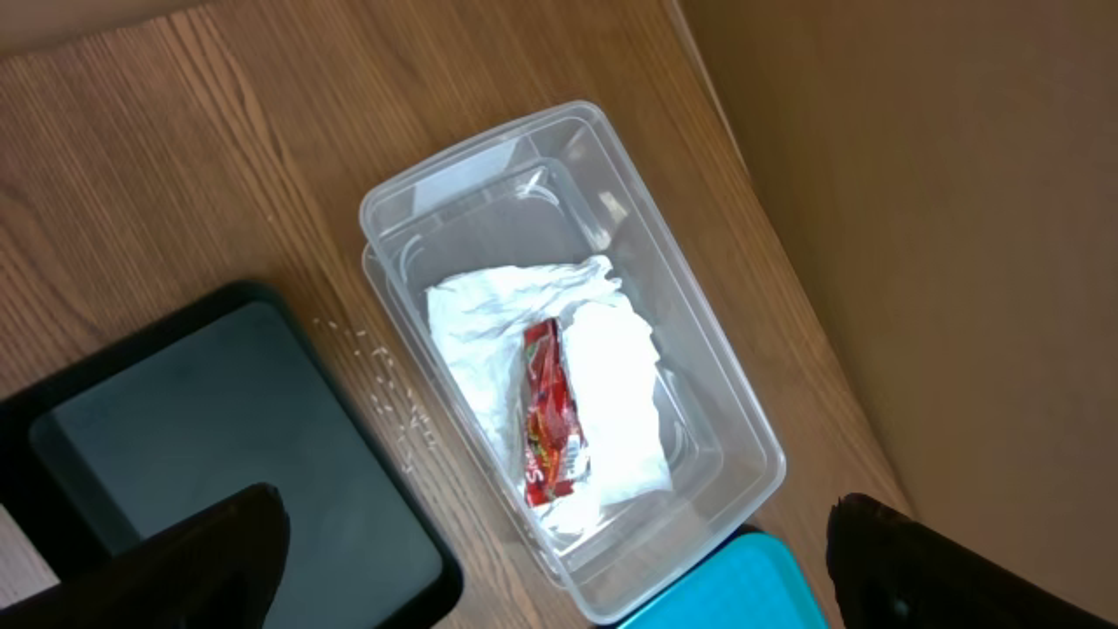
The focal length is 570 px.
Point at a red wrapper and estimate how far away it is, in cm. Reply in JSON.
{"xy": [556, 462], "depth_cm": 41.0}
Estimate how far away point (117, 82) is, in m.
0.394
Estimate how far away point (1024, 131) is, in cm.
35.3
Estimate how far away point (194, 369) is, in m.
0.389
